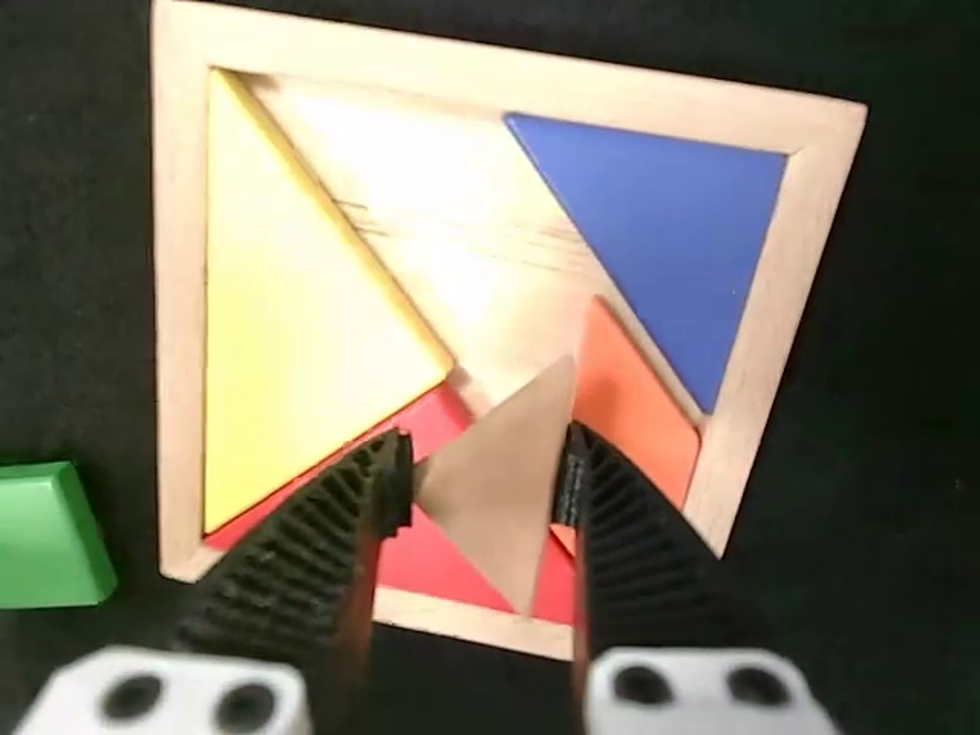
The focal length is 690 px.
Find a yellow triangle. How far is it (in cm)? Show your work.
Location: (293, 323)
Edges: (207, 301), (410, 303)
Size in the image = √((410 - 207)² + (303 - 301)²) = 203 px
Actual size ≈ 4.3 cm
Depth = focal length × actual size / size in the image = 690 × 4.3 / 203 = 14.6 cm
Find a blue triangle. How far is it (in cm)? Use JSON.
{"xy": [674, 228], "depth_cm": 12.7}
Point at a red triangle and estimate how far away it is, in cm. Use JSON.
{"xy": [444, 559], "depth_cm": 15.8}
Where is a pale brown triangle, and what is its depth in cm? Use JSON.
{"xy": [504, 475], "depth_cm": 11.8}
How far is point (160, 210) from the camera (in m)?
0.142
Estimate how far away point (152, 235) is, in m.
0.147
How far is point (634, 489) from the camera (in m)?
0.109
